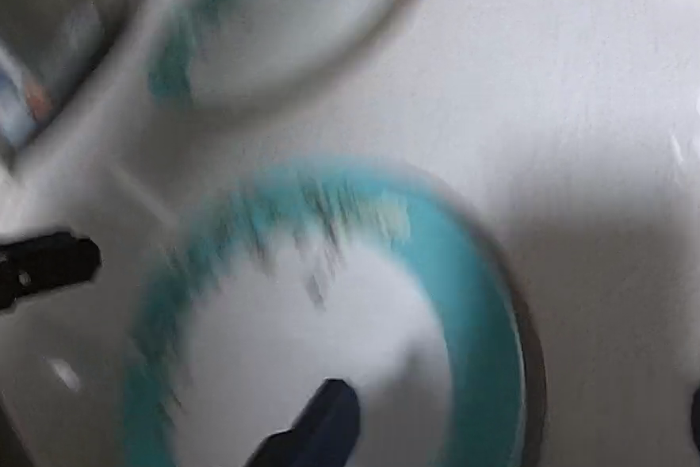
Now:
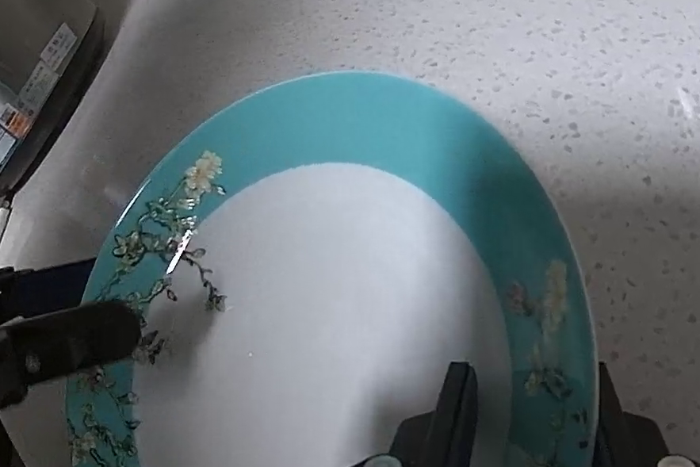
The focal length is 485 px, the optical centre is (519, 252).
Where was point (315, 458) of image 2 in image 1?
hidden
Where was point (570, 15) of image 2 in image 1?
[579, 71]
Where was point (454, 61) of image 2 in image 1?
[468, 100]
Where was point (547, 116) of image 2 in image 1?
[549, 164]
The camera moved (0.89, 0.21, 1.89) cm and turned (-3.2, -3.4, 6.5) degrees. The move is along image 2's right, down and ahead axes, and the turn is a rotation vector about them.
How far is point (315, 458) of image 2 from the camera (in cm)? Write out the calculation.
In image 1: hidden, so can't triangulate
Depth by eye ≈ 15.0 cm
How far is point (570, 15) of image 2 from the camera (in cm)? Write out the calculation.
In image 1: (579, 71)
Lens distortion: too large to triangulate
Depth by eye ≈ 20.3 cm
